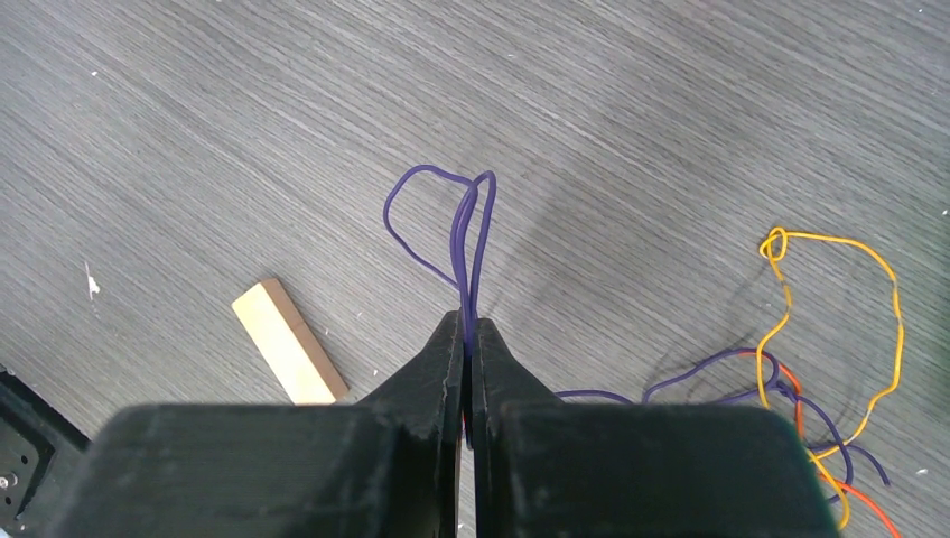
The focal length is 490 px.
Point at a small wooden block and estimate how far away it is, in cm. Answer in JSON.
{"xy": [285, 341], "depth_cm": 25.6}
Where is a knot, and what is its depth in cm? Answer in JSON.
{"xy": [776, 235], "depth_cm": 20.3}
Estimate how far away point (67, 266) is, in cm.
30.6
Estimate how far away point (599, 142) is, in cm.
21.6
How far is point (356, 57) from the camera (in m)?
0.238
